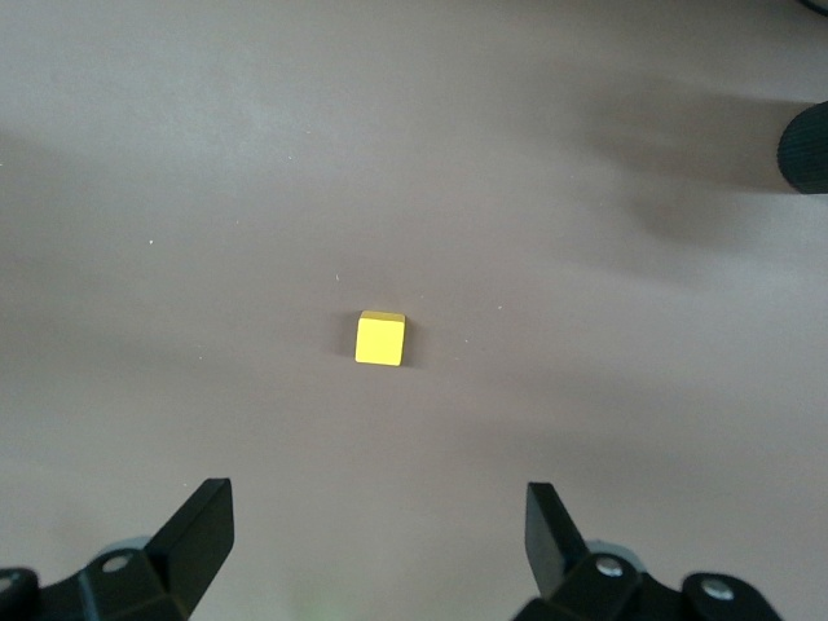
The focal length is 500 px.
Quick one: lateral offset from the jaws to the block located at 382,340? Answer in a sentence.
The TCP must translate sideways to align with the block located at 382,340, by 2.4cm to the left.
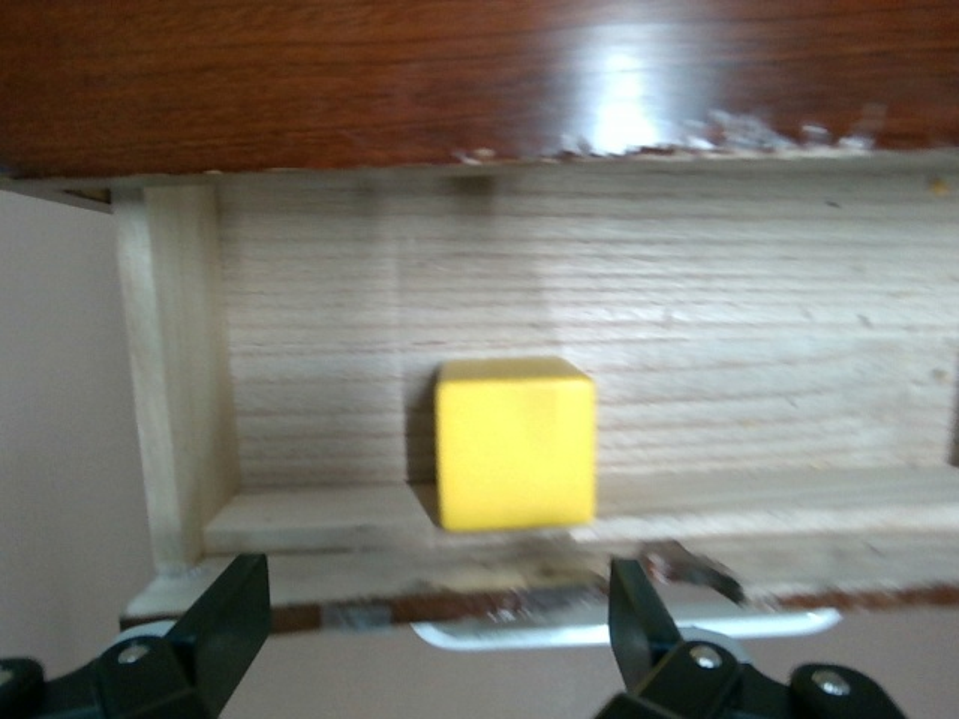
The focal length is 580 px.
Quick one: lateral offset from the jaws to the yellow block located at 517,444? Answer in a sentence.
The TCP must translate sideways to align with the yellow block located at 517,444, by 2.2cm to the right.
